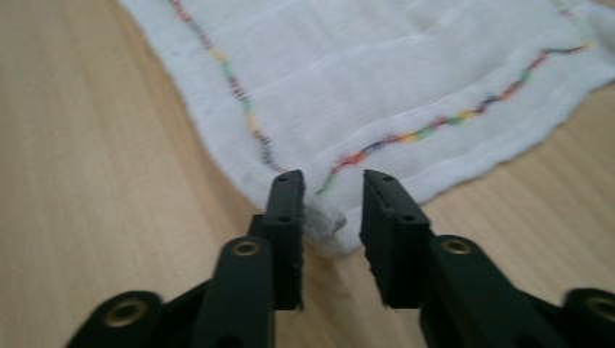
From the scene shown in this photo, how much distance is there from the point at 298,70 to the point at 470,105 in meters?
0.098

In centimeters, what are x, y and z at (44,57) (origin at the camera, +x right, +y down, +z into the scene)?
(-14.9, -6.6, 17.7)

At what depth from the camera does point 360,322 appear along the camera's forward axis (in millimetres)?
122

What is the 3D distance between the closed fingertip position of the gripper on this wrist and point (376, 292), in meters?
0.048

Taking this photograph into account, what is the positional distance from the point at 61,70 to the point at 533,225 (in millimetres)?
255

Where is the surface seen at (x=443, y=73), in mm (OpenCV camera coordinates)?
(79, -58, 182)

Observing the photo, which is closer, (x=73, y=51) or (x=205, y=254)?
(x=205, y=254)

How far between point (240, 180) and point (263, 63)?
3.10 inches

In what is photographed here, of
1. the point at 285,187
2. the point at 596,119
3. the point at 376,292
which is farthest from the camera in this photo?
the point at 596,119

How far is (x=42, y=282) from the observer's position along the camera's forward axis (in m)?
0.124

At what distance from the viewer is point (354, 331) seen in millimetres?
121

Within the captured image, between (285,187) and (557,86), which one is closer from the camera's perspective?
(285,187)

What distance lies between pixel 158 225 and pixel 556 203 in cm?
18.4

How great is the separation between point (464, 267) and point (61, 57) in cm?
22.3

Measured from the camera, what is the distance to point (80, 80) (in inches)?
6.72

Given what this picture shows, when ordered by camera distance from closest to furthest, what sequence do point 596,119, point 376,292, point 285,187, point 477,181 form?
point 285,187
point 376,292
point 477,181
point 596,119

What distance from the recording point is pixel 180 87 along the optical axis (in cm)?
17.0

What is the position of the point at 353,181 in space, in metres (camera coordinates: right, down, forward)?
(0.021, 0.004, 0.143)

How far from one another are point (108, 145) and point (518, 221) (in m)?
0.198

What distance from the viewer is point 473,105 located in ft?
0.570

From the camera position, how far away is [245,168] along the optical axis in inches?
5.47

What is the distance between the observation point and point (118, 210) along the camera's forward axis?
5.45 inches

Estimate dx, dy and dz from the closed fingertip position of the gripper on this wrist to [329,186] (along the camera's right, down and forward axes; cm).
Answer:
(0.1, -0.1, 2.7)

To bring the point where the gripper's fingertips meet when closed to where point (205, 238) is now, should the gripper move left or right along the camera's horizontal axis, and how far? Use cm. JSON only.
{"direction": "left", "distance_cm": 5.2}

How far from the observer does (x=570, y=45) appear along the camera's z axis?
7.85 inches

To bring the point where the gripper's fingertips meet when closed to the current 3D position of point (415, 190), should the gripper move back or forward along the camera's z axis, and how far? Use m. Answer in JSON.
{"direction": "forward", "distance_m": 0.029}
